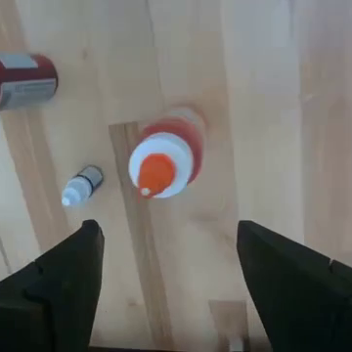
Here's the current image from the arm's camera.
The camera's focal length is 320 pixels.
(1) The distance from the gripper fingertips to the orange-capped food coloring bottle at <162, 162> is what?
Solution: 3.1 centimeters
